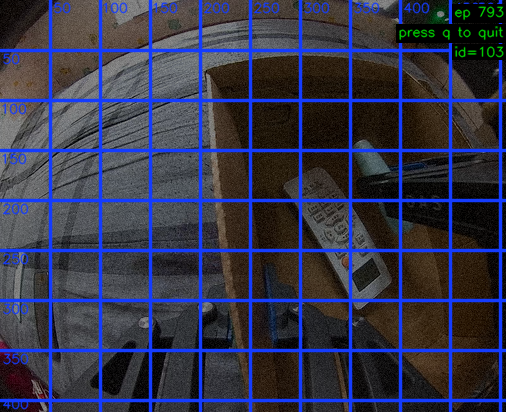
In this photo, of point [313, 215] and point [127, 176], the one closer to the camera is point [313, 215].
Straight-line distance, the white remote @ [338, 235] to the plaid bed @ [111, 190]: 290mm.
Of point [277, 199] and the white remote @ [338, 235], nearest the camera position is the white remote @ [338, 235].
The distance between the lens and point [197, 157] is 228mm.
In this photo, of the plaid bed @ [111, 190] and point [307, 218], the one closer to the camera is point [307, 218].
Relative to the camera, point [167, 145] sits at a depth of 243mm.
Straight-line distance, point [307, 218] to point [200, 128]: 193mm.
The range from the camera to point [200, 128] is 247mm.
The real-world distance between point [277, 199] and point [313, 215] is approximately 46mm.
